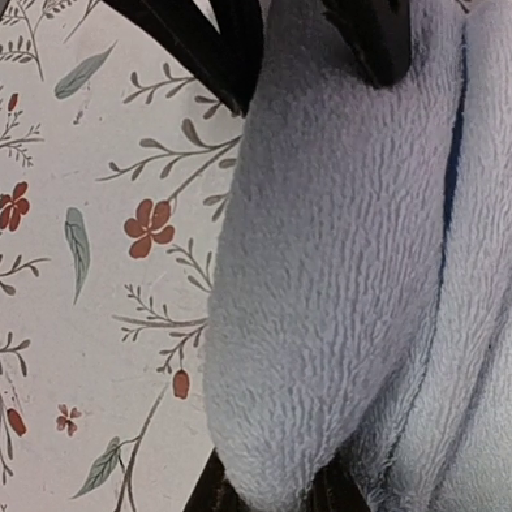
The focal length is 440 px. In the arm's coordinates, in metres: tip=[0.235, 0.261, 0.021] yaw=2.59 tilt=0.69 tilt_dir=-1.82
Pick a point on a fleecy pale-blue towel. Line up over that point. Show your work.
Fleecy pale-blue towel: pixel (486, 360)
Spot straight below the gripper: (291, 442)
Error right in the picture ≈ 0.049 m
Error up in the picture ≈ 0.022 m
Picture right, in the arm's axes = (cos(yaw), sin(yaw)) = (cos(2.59), sin(2.59)) = (-0.852, 0.524)
Picture up, in the arm's axes = (-sin(yaw), cos(yaw)) = (-0.524, -0.852)
Move = error right * picture right + error up * picture up = 0.049 * (-0.852, 0.524) + 0.022 * (-0.524, -0.852) = (-0.053, 0.007) m
Goal = tip + move = (0.235, 0.261) + (-0.053, 0.007) = (0.182, 0.268) m
Length of the move = sqrt((-0.053)^2 + 0.007^2) = 0.053 m
Lined up to begin with (within 0.02 m)? 0.053 >= 0.02, so no
